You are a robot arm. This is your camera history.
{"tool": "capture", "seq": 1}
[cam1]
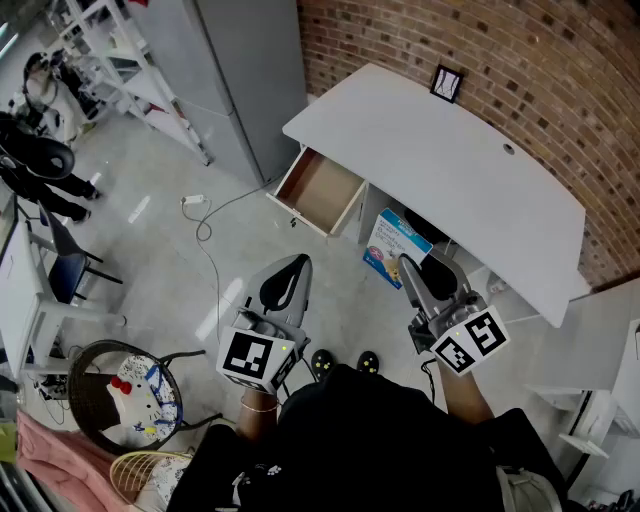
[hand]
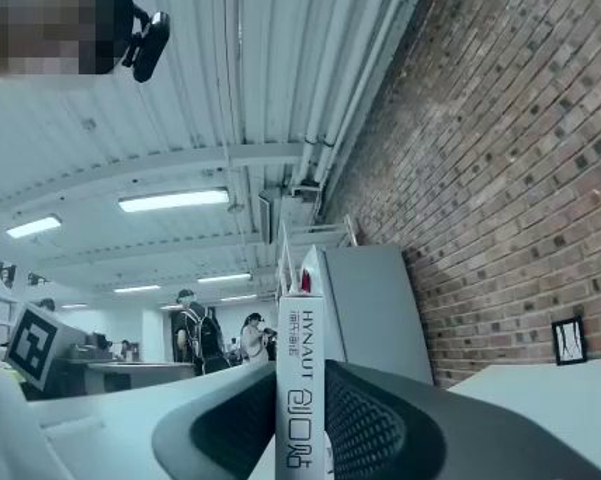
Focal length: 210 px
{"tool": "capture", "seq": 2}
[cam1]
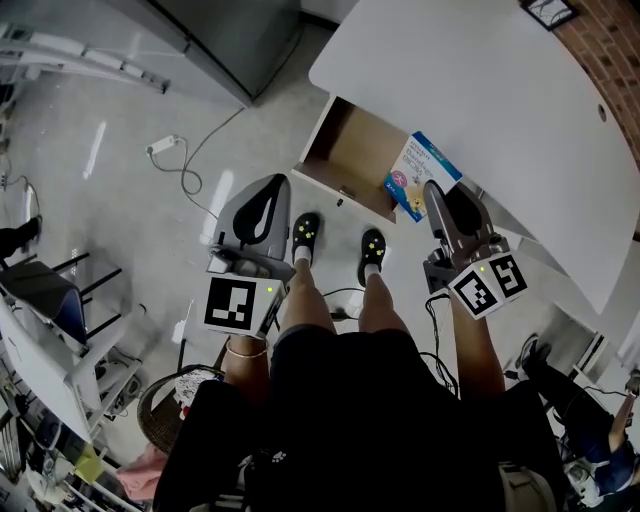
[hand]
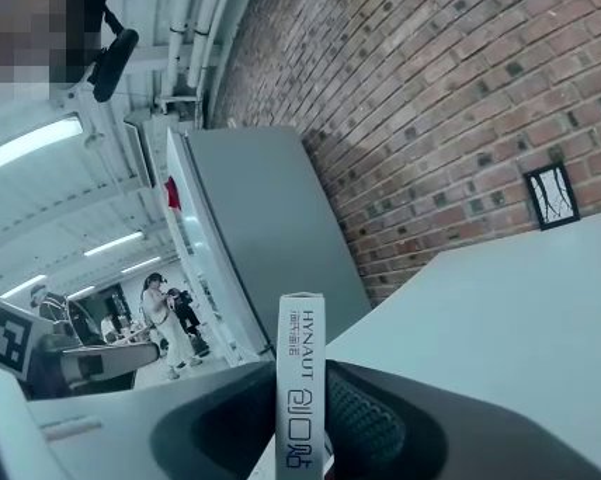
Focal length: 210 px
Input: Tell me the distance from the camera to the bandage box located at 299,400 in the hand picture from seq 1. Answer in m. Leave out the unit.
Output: 0.09
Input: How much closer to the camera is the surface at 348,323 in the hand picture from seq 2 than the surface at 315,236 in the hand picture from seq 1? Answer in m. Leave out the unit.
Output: 1.04
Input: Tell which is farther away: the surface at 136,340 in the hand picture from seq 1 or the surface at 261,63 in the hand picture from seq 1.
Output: surface at 136,340 in the hand picture from seq 1
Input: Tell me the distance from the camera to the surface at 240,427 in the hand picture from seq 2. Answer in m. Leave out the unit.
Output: 0.07
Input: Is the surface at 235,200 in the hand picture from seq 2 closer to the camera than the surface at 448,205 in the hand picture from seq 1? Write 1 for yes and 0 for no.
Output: 1
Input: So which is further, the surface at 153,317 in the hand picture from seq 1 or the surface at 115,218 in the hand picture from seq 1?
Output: surface at 153,317 in the hand picture from seq 1
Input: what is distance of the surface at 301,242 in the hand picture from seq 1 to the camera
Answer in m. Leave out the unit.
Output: 1.85
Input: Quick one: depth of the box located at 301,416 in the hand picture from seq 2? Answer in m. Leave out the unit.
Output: 0.08
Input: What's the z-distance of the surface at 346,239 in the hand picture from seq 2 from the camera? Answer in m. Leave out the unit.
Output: 1.01
